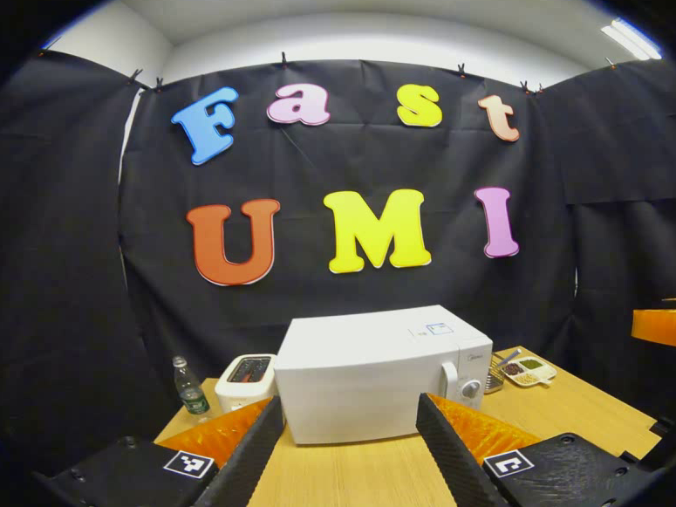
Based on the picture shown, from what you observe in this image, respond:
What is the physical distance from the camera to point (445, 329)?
50.4 centimetres

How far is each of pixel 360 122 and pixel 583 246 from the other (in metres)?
1.04

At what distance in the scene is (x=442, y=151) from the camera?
0.94 m

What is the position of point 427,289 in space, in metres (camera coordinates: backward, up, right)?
(-0.902, -0.135, 0.305)

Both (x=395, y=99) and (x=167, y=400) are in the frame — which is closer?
(x=167, y=400)

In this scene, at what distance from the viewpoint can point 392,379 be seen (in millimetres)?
415

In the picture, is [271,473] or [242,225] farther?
[242,225]

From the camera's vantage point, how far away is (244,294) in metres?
0.81

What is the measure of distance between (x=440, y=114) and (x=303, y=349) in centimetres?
105.7

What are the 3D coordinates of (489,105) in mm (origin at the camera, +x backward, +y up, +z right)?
(-928, 766, 644)

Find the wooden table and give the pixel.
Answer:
(358, 500)

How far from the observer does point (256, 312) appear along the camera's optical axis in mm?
816

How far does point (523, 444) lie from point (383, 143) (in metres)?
1.00

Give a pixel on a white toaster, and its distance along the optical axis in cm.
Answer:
(245, 380), 48.0 cm

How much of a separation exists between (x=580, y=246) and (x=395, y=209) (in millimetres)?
814

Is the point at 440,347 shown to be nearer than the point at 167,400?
Yes

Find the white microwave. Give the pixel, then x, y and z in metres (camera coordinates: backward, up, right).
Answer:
(367,382), at (-0.414, -0.242, 0.047)

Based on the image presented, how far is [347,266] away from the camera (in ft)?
2.87

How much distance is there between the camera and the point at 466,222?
0.92 meters

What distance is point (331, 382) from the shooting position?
41.0cm

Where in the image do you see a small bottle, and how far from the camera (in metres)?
(190, 387), 0.457 metres
